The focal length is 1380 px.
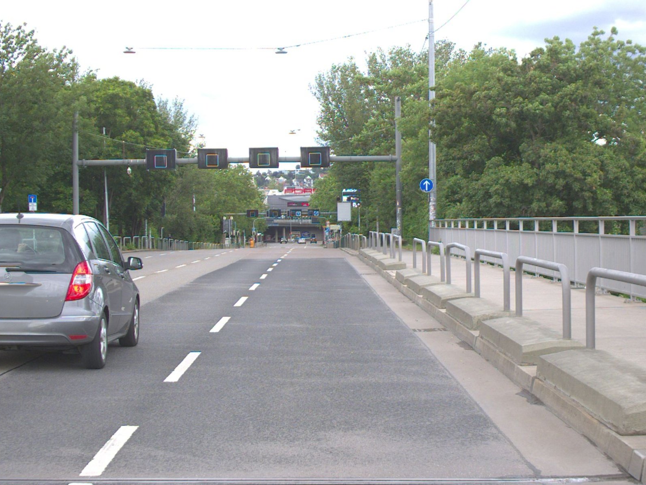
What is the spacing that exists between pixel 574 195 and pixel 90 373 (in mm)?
39334

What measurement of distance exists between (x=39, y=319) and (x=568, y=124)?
4161 cm

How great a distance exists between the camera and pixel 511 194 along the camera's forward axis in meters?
49.8

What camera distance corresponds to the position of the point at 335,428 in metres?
10.2

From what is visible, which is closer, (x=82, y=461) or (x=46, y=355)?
(x=82, y=461)

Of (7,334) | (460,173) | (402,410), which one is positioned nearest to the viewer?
(402,410)

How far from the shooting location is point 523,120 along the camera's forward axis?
5454 centimetres

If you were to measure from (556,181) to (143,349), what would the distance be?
34528mm

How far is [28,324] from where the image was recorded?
12.8m

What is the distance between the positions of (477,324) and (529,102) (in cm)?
3435

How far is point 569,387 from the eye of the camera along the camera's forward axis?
35.7ft

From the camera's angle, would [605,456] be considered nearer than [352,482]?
No

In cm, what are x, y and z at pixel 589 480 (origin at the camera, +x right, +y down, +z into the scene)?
(158, 140, 822)

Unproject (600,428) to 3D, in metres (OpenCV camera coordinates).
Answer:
(1.89, 1.25, 9.42)

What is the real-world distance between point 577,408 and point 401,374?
3.84 metres

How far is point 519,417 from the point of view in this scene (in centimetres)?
1081

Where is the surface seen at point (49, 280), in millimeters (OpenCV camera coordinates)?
(-2527, 351, 12801)

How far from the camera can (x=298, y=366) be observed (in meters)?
14.4

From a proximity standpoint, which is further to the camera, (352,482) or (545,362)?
(545,362)

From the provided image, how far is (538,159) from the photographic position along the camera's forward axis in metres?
51.0

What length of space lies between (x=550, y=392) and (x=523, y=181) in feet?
126

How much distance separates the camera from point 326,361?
15.0m

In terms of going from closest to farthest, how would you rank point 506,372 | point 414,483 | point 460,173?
point 414,483 < point 506,372 < point 460,173
